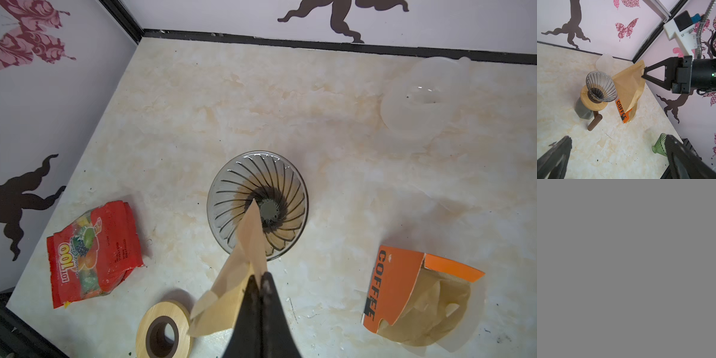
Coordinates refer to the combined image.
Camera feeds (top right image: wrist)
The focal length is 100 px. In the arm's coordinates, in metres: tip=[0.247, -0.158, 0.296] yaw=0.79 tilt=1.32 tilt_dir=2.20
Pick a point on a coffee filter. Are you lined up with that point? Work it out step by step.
Coffee filter: at (628, 86)
Going straight down, the gripper lands at: (561, 178)
Offset right in the image ≈ 0.074 m
Offset up in the image ≈ 0.164 m
Image right, in the arm's axes = (cos(yaw), sin(yaw)) = (cos(0.79), sin(0.79)) = (0.704, 0.710)
Image up, in the arm's axes = (-sin(yaw), cos(yaw)) = (-0.710, 0.704)
Move = offset right × image right + offset up × image up = 0.074 × (0.704, 0.710) + 0.164 × (-0.710, 0.704) = (-0.064, 0.168) m
Target = tip + move = (0.247, -0.158) + (-0.064, 0.168) = (0.183, 0.010) m
Length of the move = √((-0.064)² + 0.168²) = 0.180 m
Lined up (within 0.02 m)? 0.180 ≥ 0.02, so no
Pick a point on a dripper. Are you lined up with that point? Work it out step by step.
Dripper: at (604, 93)
Going straight down, the gripper lands at: (561, 178)
Offset right in the image ≈ 0.046 m
Offset up in the image ≈ 0.206 m
Image right, in the arm's axes = (cos(yaw), sin(yaw)) = (cos(0.79), sin(0.79)) = (0.704, 0.710)
Image up, in the arm's axes = (-sin(yaw), cos(yaw)) = (-0.710, 0.704)
Move = offset right × image right + offset up × image up = 0.046 × (0.704, 0.710) + 0.206 × (-0.710, 0.704) = (-0.114, 0.178) m
Target = tip + move = (0.247, -0.158) + (-0.114, 0.178) = (0.133, 0.020) m
Length of the move = √((-0.114)² + 0.178²) = 0.211 m
Lined up (within 0.02 m)? 0.211 ≥ 0.02, so no
